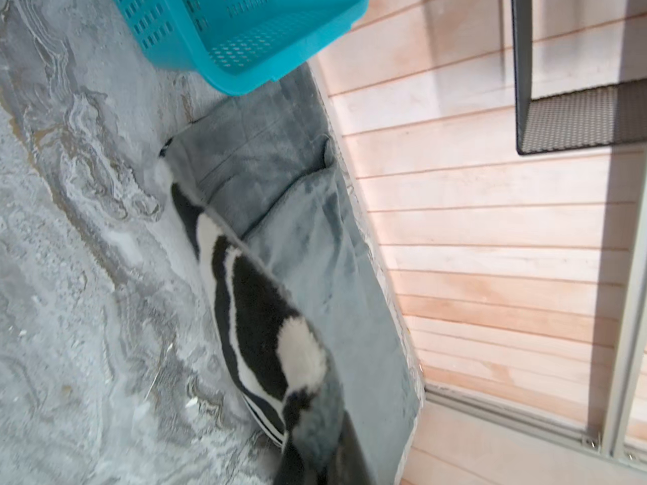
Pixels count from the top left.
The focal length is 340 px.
Input: Camera-to-spot at 30,319 range?
Output: 0.232 metres.
Input: How far away from the viewer does the spot at 337,106 sit?
Output: 0.521 metres.
Input: Guess how far the spot at 384,21 is from the lens.
Output: 0.415 metres.
Input: Camera distance of the spot at 419,370?
Output: 0.876 metres.
Input: Depth-wise, which is further back, the spot at 621,27 or the spot at 626,167?
Output: The spot at 626,167.
Input: At what distance from the camera does the spot at 66,425 appear?
Output: 0.254 metres.
Input: Roughly how far is the spot at 66,425 from the spot at 626,167 in the actual scene?
Output: 0.612 metres.
